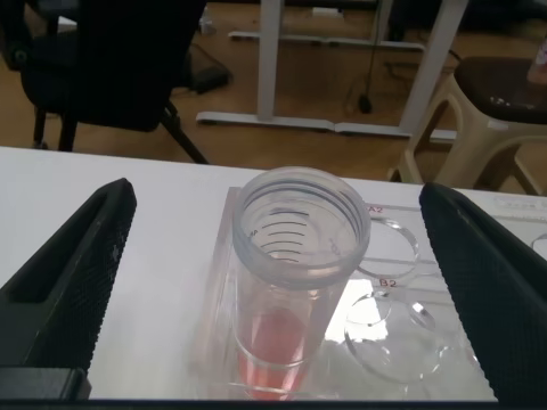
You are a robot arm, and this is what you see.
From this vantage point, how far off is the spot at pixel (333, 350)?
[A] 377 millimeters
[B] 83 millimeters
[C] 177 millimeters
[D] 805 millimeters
C
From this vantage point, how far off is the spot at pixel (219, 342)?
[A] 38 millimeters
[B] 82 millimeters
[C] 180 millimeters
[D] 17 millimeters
C
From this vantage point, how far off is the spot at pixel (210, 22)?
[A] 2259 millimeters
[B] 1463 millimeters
A
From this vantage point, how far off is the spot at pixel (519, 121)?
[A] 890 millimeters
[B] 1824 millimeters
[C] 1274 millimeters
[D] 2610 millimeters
A
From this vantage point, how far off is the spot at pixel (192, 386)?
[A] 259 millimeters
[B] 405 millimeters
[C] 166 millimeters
C
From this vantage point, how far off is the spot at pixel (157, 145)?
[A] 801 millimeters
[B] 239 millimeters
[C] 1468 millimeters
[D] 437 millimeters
C
